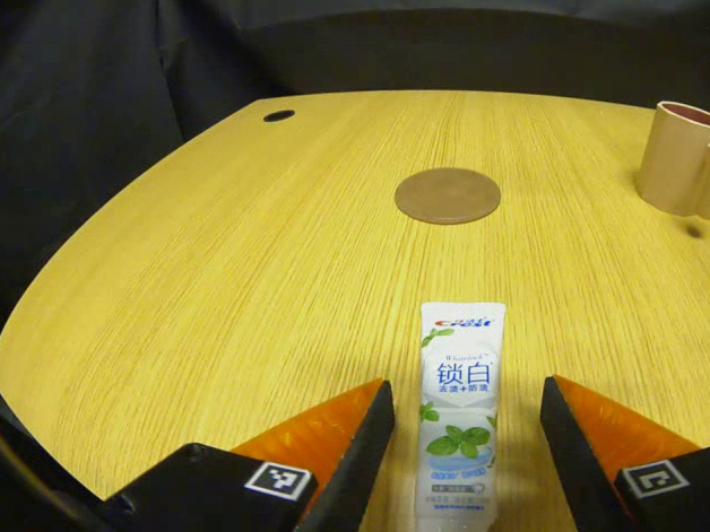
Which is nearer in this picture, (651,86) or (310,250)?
(310,250)

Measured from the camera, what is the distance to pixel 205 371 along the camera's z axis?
203 mm

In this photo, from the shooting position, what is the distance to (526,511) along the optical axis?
0.111 meters

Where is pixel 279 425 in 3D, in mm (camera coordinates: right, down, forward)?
(-31, 64, 118)

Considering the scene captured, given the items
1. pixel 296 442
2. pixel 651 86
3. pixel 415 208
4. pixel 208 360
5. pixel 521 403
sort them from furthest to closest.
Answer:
pixel 651 86 → pixel 415 208 → pixel 208 360 → pixel 521 403 → pixel 296 442

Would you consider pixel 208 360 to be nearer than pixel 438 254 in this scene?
Yes

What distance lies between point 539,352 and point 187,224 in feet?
1.085

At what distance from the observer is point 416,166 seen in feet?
1.151

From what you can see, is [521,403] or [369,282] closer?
[521,403]

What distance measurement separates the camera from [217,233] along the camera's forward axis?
0.313m

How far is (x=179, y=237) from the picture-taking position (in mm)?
320

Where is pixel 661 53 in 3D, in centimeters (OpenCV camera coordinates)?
(48.1, -42.0, 33.9)

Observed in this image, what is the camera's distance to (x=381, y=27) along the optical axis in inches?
18.70

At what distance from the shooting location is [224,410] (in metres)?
0.181

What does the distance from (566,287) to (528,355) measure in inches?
2.52

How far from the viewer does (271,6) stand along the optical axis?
0.480m

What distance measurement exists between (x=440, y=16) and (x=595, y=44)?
10.42 inches

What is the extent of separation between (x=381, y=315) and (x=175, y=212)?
278mm

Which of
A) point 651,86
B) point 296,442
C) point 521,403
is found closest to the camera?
point 296,442

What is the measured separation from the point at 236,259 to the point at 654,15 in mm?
717

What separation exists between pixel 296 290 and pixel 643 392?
0.220 meters

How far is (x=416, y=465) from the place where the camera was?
14.1 centimetres

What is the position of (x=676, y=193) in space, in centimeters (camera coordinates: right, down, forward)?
(26.6, -6.9, 20.9)
